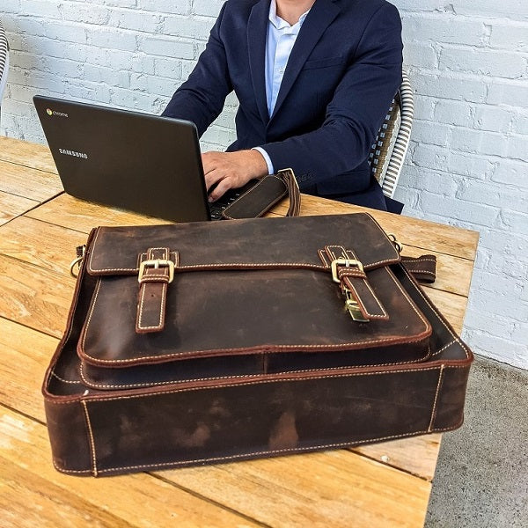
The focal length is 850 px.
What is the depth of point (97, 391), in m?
0.772
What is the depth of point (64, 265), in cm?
104.3
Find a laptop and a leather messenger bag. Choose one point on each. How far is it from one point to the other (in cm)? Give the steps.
Laptop: at (128, 160), depth ≈ 106.9 cm
Leather messenger bag: at (247, 347), depth ≈ 77.9 cm
Difference in the image plane ≈ 25.7 cm
Depth difference = 106.9 - 77.9 = 29.0 cm
Distance = √(difference in the image plane² + depth difference²) = √(25.7² + 29.0²) = 38.7 cm
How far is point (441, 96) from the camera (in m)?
1.513
